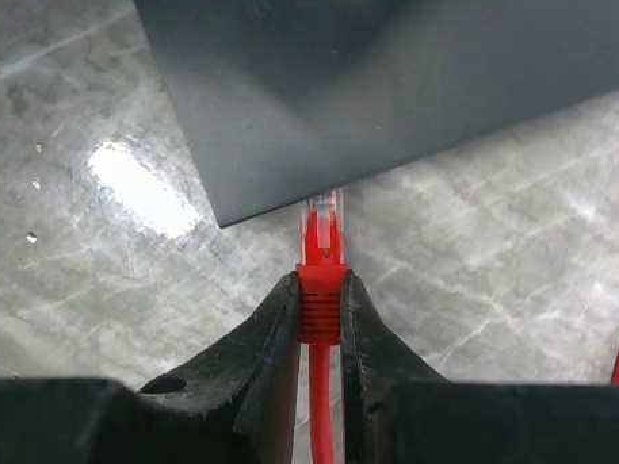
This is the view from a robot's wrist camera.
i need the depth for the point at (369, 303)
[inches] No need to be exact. It's 5in away.
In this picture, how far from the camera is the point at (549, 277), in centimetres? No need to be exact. The depth is 16cm.
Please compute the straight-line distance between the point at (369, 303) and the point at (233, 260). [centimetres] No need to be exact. Estimated: 6cm.
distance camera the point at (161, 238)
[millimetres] 160mm or so.
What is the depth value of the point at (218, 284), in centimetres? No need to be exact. Close to 16cm.
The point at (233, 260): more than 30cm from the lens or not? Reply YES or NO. NO.
